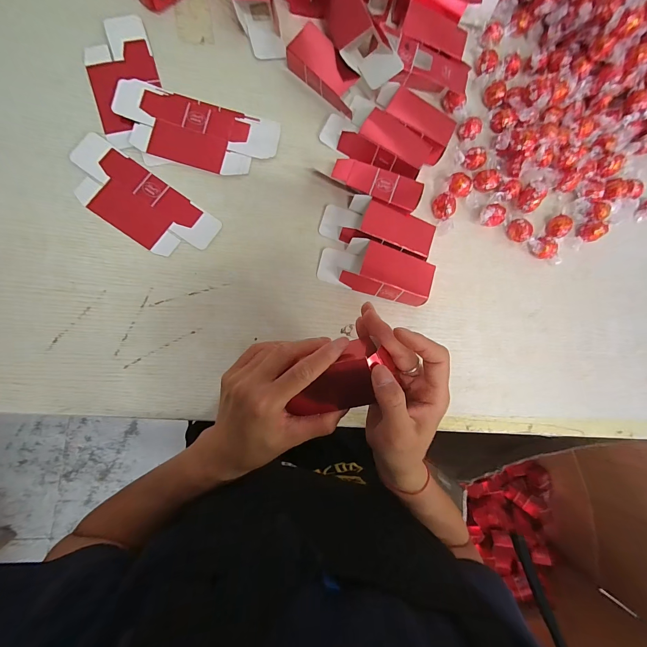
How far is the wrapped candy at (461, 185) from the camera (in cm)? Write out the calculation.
Edges: (460, 172), (460, 198)
Physical size ≈ 3.4 cm
Size in the image = 198 − 172 = 26 px
Focal length ≈ 310 px
Distance from the camera = focal length × physical size / size in the image = 310 × 3.4 / 26 = 40.5 cm
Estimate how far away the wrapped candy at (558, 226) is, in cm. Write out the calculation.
Edges: (545, 227), (572, 227)
Physical size ≈ 3.8 cm
Size in the image = 572 − 545 = 27 px
Distance from the camera = focal length × physical size / size in the image = 310 × 3.8 / 27 = 43.6 cm
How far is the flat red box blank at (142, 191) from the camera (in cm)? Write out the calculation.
Edges: (71, 152), (205, 249)
Physical size ≈ 19.6 cm
Size in the image = √((205 − 71)² + (249 − 152)²) = 165 px
Distance from the camera = focal length × physical size / size in the image = 310 × 19.6 / 165 = 36.8 cm
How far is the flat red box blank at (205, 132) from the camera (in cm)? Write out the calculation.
Edges: (111, 105), (275, 155)
Physical size ≈ 21.1 cm
Size in the image = √((275 − 111)² + (155 − 105)²) = 171 px
Distance from the camera = focal length × physical size / size in the image = 310 × 21.1 / 171 = 38.3 cm
